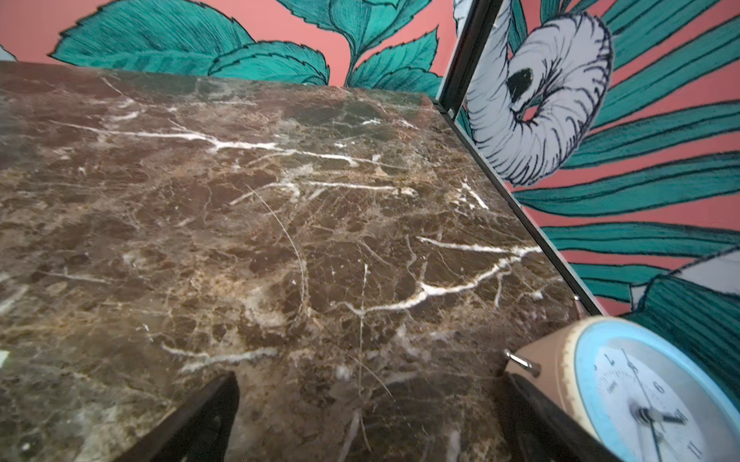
[request] I need to know: is pixel <603, 157> nearer the camera than pixel <460, 412> is? (yes/no)
[reply] No
[request] Which is farther out, pixel <109, 255> or pixel <148, 140>?
[reply] Pixel <148, 140>
[request] Which of the two, pixel <461, 427> or pixel <607, 204>, is further from the camera?
[reply] Pixel <607, 204>
[request] What depth would a depth sensor at the camera report for pixel <227, 175>? I need it in centimeters. Roughly is fine.
[reply] 23 centimeters
[request] what is distance between pixel <109, 255> and pixel <461, 427>
I need it in centimeters. Roughly is fine.
[reply] 23 centimeters
[request] Estimate how far pixel <148, 140> lies from pixel <460, 412> in the physical scene. I need it in centimeters. Roughly is fine.
[reply] 33 centimeters
